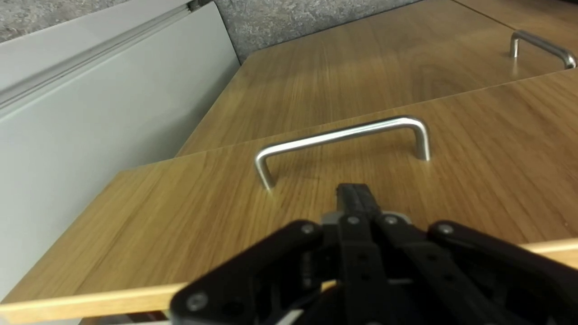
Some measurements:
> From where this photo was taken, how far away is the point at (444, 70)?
40.3 cm
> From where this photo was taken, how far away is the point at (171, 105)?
57.2 cm
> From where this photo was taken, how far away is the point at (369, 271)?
9.1 cm
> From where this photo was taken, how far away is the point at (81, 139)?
38.0 cm
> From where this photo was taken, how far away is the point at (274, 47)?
79.6 cm
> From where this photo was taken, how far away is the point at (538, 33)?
40.7 cm
